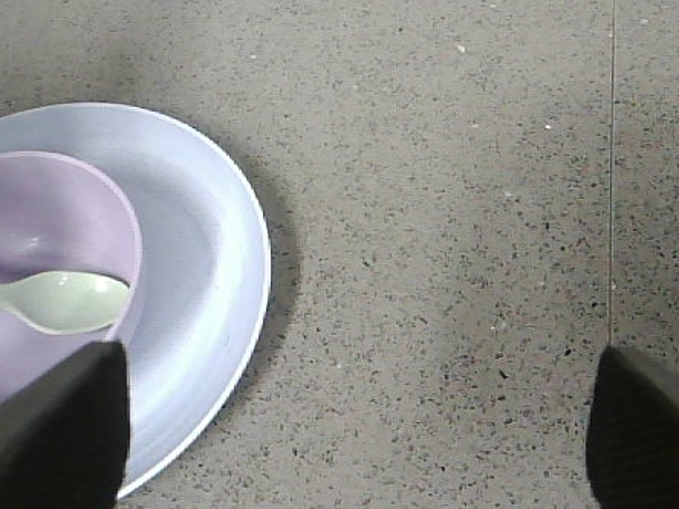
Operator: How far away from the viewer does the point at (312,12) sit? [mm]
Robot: About 492mm from the camera.
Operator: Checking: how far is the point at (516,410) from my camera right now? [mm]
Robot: The depth is 350mm.
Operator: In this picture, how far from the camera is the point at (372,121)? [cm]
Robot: 44.2cm from the camera.
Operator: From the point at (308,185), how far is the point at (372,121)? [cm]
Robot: About 5.8cm apart.
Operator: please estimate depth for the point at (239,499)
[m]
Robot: Around 0.344m.
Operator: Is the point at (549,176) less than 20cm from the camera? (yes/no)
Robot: no
